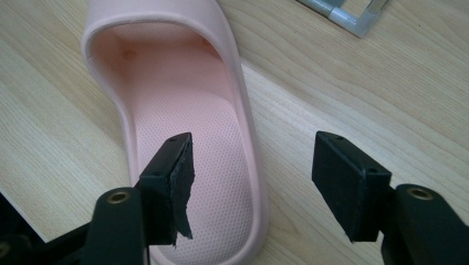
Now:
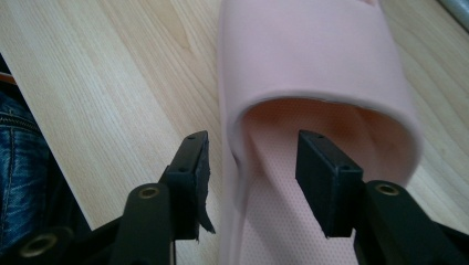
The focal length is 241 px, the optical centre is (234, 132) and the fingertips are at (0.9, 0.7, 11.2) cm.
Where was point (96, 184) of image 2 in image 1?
[21, 176]
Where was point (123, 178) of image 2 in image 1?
[45, 164]
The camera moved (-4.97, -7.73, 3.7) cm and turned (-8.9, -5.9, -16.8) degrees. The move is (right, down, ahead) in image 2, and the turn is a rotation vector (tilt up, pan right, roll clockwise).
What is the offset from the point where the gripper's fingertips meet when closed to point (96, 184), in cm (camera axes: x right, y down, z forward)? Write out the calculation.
Match in image 1: (21, 176)
Lens distortion: small
Corrected for the turn = (21, 176) rotated by (8.9, 5.9, 16.8) degrees = (63, 82)
Disparity in y = 82 - 184 = -102 px
Pixels from centre = 82 - 132 = -50 px
Depth = (focal length × move down - pixels from centre × move ahead) / disparity = (241 × (-7.73) - (-50) × 3.7) / (-102) = (-1862.93 - (-185)) / (-102) = -1677.93 / (-102) = 16.5 cm
Right of the camera = (x - centre x) × depth / focal length = (96 - 234) × 16.5 / 241 = -9.4 cm
Down from the camera = (y - centre y) × depth / focal length = (184 - 132) × 16.5 / 241 = 3.6 cm
From the fingertips = (right, down, depth) - fingertips = (-9.4, 3.6, 16.5) - (0.9, 0.7, 11.2) = (-10.3, 2.9, 5.3) cm
If I closed now, would that point be between the fingertips? no
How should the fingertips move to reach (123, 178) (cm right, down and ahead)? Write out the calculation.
Match in image 1: (45, 164)
Lens distortion: small
Corrected for the turn = (45, 164) rotated by (8.9, 5.9, 16.8) degrees = (85, 77)
Disparity in y = 77 - 178 = -101 px
Pixels from centre = 77 - 132 = -55 px
Depth = (focal length × move down - pixels from centre × move ahead) / disparity = (241 × (-7.73) - (-55) × 3.7) / (-101) = (-1862.93 - (-203.5)) / (-101) = -1659.43 / (-101) = 16.4 cm
Right of the camera = (x - centre x) × depth / focal length = (123 - 234) × 16.4 / 241 = -7.6 cm
Down from the camera = (y - centre y) × depth / focal length = (178 - 132) × 16.4 / 241 = 3.1 cm
From the fingertips = (right, down, depth) - fingertips = (-7.6, 3.1, 16.4) - (0.9, 0.7, 11.2) = (-8.5, 2.4, 5.2) cm
If I closed now, would that point be between the fingertips? no
